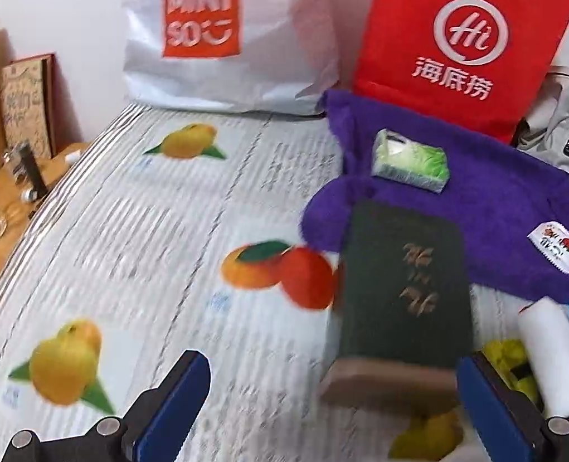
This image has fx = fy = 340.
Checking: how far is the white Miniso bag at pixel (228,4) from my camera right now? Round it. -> 0.25 m.
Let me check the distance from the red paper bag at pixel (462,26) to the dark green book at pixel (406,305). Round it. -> 0.32 m.
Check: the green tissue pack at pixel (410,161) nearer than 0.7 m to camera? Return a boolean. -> True
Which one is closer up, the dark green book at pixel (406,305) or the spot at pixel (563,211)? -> The dark green book at pixel (406,305).
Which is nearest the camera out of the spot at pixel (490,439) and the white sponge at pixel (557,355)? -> The spot at pixel (490,439).
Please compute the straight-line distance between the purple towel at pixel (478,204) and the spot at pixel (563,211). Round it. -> 0.14 m.
